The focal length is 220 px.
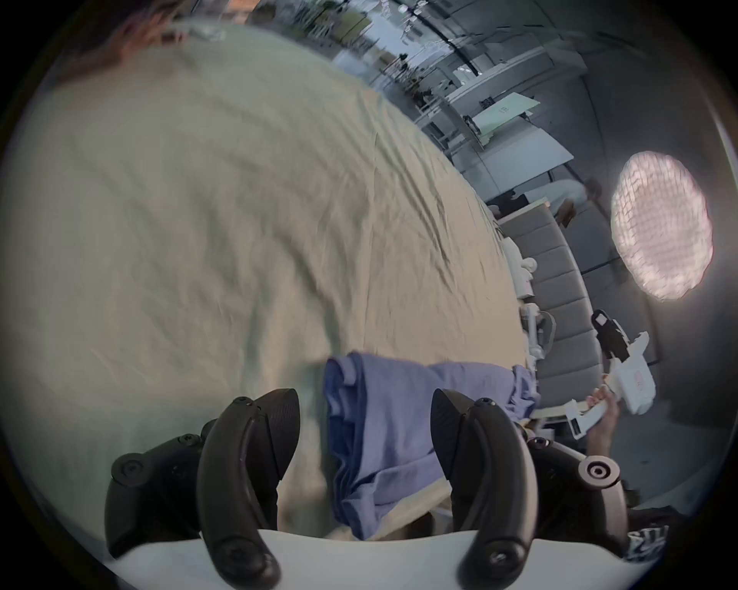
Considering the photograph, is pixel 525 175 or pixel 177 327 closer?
pixel 177 327

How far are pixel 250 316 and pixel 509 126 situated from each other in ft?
15.718

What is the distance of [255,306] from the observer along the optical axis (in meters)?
0.127

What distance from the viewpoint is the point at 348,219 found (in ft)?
0.720

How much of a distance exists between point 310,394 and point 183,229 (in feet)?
0.459

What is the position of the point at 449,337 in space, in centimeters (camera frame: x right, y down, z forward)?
(11.0, 5.8, 28.4)

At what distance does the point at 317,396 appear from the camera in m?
0.135

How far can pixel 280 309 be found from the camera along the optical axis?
0.139 metres

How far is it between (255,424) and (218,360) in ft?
0.185

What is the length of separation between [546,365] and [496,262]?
580 mm

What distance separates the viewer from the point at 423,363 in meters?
0.227

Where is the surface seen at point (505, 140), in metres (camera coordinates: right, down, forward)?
(2.327, -2.653, 2.619)

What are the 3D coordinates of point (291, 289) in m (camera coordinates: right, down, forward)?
(-0.055, -0.004, 0.150)

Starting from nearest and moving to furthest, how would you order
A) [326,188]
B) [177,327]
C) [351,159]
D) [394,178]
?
[177,327], [326,188], [351,159], [394,178]

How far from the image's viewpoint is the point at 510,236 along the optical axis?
113.9cm

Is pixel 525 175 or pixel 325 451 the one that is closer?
pixel 325 451

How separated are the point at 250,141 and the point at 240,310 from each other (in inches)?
6.84

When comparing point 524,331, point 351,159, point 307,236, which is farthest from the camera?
point 524,331

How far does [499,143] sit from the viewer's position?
8.895 ft

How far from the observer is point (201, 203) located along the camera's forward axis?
0.117 meters

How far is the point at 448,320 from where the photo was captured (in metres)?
0.298

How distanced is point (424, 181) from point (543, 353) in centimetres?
88.0

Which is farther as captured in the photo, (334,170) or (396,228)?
(396,228)
